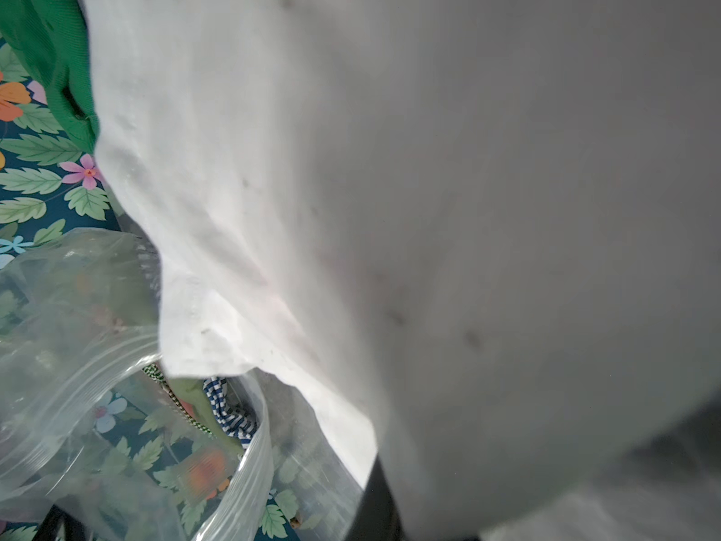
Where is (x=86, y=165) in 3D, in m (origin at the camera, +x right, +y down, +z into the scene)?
(-0.405, -0.148, 0.512)

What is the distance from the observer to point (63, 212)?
54.6cm

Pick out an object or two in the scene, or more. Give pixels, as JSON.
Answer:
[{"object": "white cloth", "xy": [472, 234]}]

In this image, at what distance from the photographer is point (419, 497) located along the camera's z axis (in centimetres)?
6.6

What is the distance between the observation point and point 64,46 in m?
0.22

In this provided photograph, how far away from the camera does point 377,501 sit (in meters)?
0.07

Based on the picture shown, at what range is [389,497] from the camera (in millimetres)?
69

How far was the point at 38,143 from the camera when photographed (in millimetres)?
458

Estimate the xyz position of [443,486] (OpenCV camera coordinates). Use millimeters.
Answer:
(19, 44, 66)

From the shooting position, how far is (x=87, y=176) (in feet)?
1.73

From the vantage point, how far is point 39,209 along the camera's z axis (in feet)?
1.72
